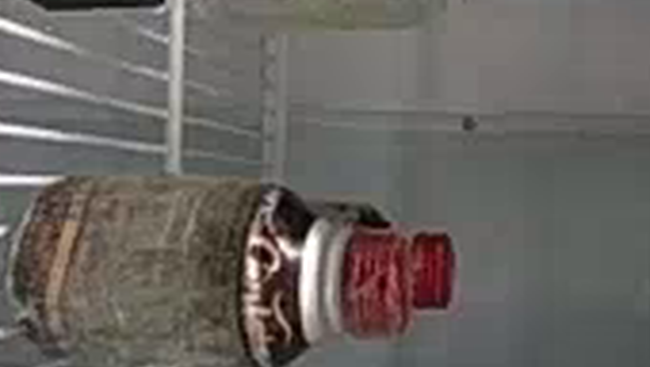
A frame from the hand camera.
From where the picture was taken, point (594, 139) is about 21 inches away.
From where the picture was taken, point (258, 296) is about 11 inches away.
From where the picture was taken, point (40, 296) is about 11 inches away.
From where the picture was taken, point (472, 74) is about 22 inches away.
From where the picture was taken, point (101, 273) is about 11 inches away.
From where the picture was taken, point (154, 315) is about 11 inches away.
